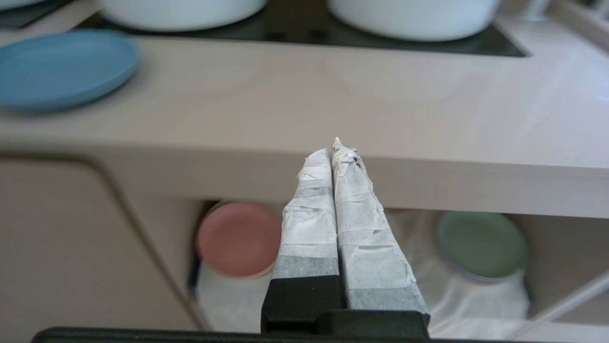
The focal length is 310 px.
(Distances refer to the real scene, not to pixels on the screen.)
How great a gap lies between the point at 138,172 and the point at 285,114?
194 mm

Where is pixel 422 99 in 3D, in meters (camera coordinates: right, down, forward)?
(0.159, -0.102, 0.419)

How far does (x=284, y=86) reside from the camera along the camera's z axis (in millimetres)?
423

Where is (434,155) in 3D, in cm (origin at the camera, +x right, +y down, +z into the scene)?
(14.0, -2.0, 33.5)

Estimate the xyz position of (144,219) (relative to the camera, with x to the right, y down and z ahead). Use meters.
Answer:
(-0.259, 0.073, 0.488)

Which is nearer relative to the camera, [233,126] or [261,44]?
[233,126]

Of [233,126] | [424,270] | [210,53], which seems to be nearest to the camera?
[233,126]

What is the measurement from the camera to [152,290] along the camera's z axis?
0.597 metres

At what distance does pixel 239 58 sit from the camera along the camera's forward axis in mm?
472

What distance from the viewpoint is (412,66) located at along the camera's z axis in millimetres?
483

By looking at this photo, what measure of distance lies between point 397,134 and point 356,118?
0.053 metres

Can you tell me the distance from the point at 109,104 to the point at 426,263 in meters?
0.697

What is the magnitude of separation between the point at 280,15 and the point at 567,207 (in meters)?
0.572

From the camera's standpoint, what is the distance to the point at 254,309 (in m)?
0.693

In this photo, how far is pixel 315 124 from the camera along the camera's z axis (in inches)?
14.38

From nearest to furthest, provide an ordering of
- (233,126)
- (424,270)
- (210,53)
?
(233,126) < (210,53) < (424,270)

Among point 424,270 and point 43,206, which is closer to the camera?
point 43,206

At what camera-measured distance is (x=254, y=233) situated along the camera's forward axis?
2.473 ft

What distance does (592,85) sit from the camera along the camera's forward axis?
0.475 m

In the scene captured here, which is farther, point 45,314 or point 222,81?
point 45,314

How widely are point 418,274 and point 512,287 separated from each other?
215 mm

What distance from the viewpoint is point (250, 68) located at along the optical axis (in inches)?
17.92

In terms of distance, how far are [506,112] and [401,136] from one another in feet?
0.562
